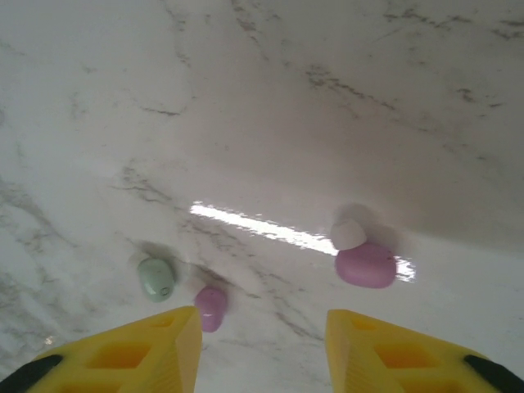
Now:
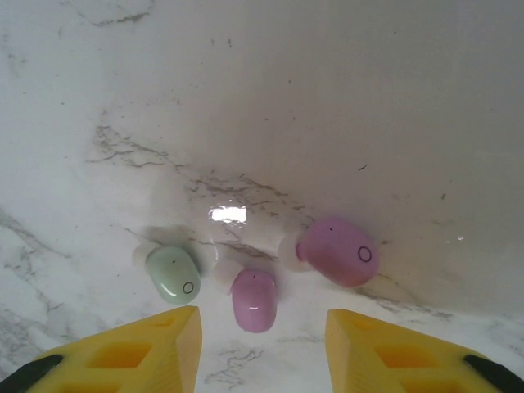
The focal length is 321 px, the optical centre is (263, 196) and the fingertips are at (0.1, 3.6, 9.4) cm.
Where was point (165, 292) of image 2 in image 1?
[147, 291]
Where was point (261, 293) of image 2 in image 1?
[215, 305]
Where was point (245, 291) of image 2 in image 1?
[204, 302]
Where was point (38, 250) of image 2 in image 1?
[51, 235]
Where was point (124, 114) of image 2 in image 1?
[147, 165]
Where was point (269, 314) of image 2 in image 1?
[217, 321]
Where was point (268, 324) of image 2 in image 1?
[215, 328]
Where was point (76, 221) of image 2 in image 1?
[88, 223]
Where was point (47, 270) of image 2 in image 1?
[53, 251]
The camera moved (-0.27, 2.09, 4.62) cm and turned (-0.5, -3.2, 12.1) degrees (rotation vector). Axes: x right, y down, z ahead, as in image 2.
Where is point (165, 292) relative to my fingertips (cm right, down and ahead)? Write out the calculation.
Match in image 1: (147, 291)
Lens distortion: small
With the camera's turn undone = (147, 291) rotated by (0.5, 3.2, -12.1) degrees = (189, 306)
Disparity in x = 189 − 165 = 24 px
Pixels from centre = 189 − 263 = -74 px
Depth = (focal length × move right − pixels from centre × move ahead) / disparity = (321 × (-0.27) − (-74) × 4.62) / 24 = (-86.67 − (-341.88)) / 24 = 255.21 / 24 = 10.6 cm
Right of the camera = (x − centre x) × depth / focal length = (165 − 263) × 10.6 / 321 = -3.2 cm
Down from the camera = (y − centre y) × depth / focal length = (292 − 196) × 10.6 / 321 = 3.2 cm
Offset = (right, down, depth) − fingertips = (-3.2, 3.2, 10.6) − (0.1, 3.6, 9.4) = (-3.3, -0.4, 1.2) cm
Between the fingers? maybe
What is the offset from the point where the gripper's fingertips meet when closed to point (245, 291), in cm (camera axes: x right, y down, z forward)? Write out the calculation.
Match in image 1: (204, 302)
Lens distortion: small
With the camera's turn undone = (204, 302) rotated by (0.5, 3.2, -12.1) degrees = (245, 306)
Disparity in y = 306 − 291 = 15 px
Pixels from centre = 306 − 196 = 110 px
Depth = (focal length × move down − pixels from centre × move ahead) / disparity = (321 × 2.09 − 110 × 4.62) / 15 = (670.89 − 508.2) / 15 = 162.69 / 15 = 10.8 cm
Right of the camera = (x − centre x) × depth / focal length = (245 − 263) × 10.8 / 321 = -0.6 cm
Down from the camera = (y − centre y) × depth / focal length = (291 − 196) × 10.8 / 321 = 3.2 cm
Offset = (right, down, depth) − fingertips = (-0.6, 3.2, 10.8) − (0.1, 3.6, 9.4) = (-0.7, -0.4, 1.4) cm
Between the fingers? no
